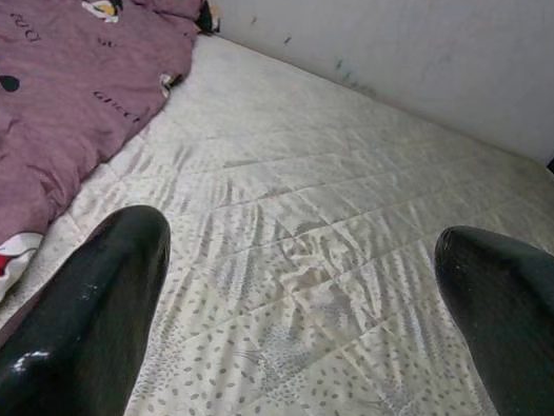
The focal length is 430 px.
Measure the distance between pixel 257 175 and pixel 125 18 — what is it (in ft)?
1.980

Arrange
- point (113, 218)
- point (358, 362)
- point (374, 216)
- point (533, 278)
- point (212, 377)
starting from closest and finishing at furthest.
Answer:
point (533, 278), point (113, 218), point (212, 377), point (358, 362), point (374, 216)

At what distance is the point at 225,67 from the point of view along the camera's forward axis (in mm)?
1179

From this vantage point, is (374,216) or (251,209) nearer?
(251,209)

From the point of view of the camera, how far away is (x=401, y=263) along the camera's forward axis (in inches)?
29.60

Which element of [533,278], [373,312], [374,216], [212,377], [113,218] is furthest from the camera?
[374,216]

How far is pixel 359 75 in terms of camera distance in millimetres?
1445

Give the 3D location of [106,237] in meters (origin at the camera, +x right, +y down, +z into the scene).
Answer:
(-0.032, 0.006, 0.081)

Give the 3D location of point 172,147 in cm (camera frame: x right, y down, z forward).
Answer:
(-19.1, -10.9, 77.9)

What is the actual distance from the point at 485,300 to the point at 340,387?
470 mm

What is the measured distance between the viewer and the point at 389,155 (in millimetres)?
1116

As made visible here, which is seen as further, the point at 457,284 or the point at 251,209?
the point at 251,209

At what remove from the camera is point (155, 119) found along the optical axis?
837 mm

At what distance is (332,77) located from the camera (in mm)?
1455

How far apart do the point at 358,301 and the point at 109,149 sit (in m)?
0.461

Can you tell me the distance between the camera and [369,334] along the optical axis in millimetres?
591

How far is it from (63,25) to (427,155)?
3.201ft

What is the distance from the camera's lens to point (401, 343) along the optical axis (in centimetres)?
59.9

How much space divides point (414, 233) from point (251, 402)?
52.3 cm

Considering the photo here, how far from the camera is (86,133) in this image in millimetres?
680

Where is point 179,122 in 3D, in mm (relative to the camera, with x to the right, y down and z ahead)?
(-196, -171, 860)

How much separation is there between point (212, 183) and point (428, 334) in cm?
42.0

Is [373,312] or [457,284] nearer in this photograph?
[457,284]
